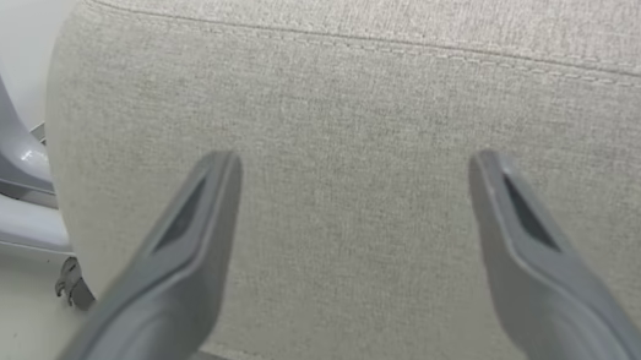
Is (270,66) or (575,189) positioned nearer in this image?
(575,189)

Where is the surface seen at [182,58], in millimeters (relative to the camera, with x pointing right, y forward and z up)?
(-67, 297, 61)

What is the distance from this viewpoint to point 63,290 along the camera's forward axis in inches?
23.09

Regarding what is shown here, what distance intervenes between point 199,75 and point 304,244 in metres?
0.10

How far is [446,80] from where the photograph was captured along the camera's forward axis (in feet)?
0.82

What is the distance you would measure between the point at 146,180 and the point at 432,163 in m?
0.16

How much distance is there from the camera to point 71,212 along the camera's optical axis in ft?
1.25

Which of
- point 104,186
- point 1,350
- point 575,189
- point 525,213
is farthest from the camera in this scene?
point 1,350

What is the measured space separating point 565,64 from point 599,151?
0.04m

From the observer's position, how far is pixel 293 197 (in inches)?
11.53

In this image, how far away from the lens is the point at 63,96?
0.34m

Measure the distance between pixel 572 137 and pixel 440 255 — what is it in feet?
0.27

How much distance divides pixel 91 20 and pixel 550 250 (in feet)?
1.02

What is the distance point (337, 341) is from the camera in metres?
0.34

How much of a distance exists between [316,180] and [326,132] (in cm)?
2.5

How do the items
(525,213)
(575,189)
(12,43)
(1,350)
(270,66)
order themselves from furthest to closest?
(12,43) > (1,350) > (270,66) > (575,189) > (525,213)

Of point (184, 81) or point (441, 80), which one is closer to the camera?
point (441, 80)

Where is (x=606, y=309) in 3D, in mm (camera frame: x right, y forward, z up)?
(33, 67, -15)

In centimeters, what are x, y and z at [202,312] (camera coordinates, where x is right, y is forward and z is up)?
(-1.6, 8.9, -1.9)

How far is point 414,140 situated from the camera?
0.26m

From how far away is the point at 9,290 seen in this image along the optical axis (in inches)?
24.01

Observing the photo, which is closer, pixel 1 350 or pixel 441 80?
pixel 441 80

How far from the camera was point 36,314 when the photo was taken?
0.59m
